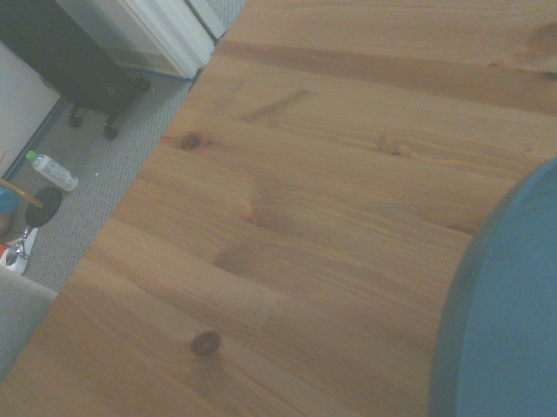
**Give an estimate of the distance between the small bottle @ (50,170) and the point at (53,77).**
approximately 33 cm

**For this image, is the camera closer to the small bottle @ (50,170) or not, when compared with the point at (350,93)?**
nope

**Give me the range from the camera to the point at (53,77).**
approximately 185 cm

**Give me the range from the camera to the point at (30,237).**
approximately 188 cm

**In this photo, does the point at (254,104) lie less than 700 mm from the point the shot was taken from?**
yep

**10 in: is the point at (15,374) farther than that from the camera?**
yep

